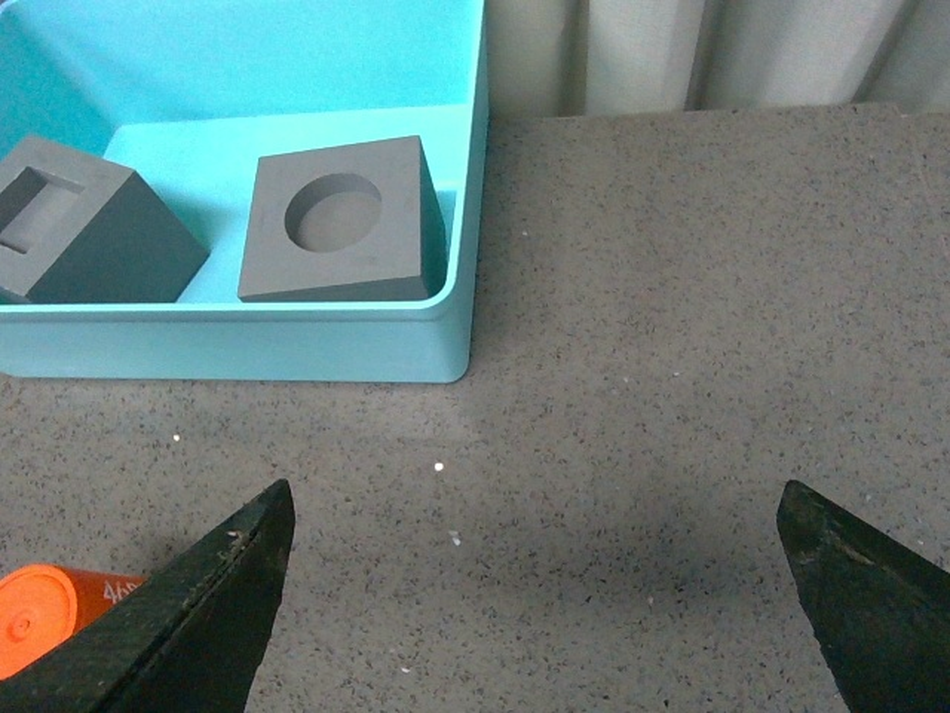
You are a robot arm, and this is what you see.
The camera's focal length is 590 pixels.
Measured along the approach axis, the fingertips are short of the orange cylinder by 7.6 centimeters.
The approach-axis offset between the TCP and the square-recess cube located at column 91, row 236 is 23.2 centimeters.
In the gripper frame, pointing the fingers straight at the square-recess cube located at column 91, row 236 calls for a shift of 21.7 centimeters to the left and 3.0 centimeters down.
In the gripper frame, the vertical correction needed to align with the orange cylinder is 12.6 centimeters down.
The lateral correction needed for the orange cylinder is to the left.
